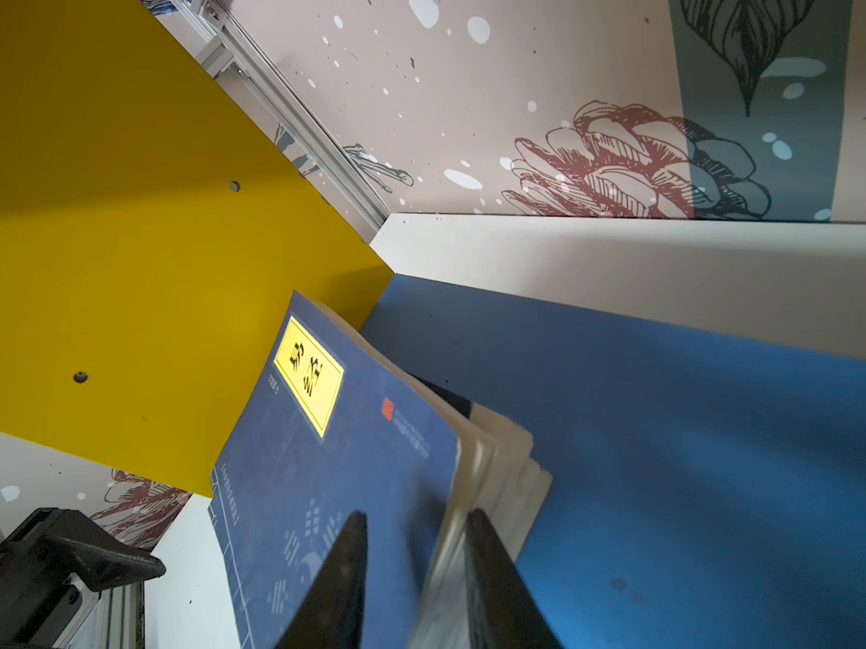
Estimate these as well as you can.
The distance separating the blue board at (736, 521) from the fingertips is 9.9 cm.
The side-to-side move that centers the gripper on the book at (349, 438) is 2.6 cm left.
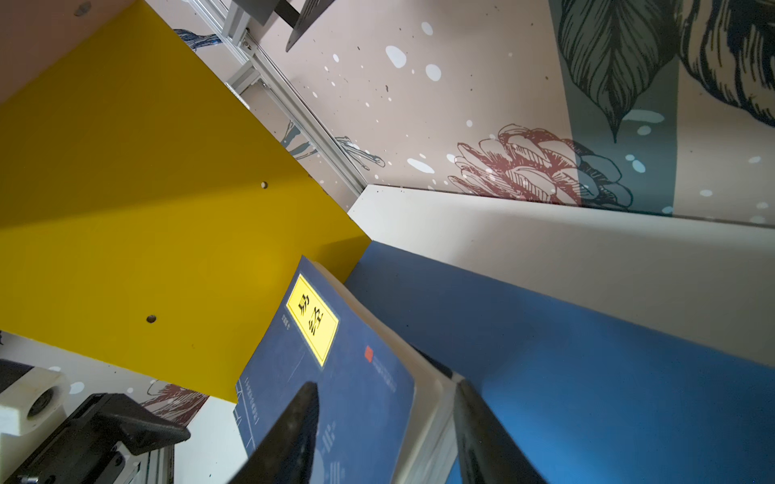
The distance separating the blue board at (620, 404) from the fingertips is 11.7 cm.
The side-to-side move that centers the gripper on the navy book at (319, 345) is 4.6 cm left.
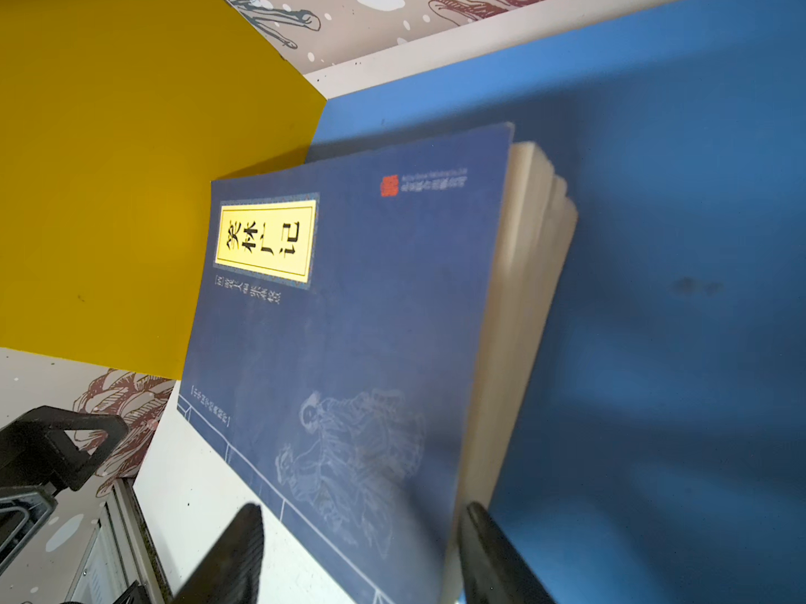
The distance separating the book at (383, 266) from the fingertips is 6.6 cm.
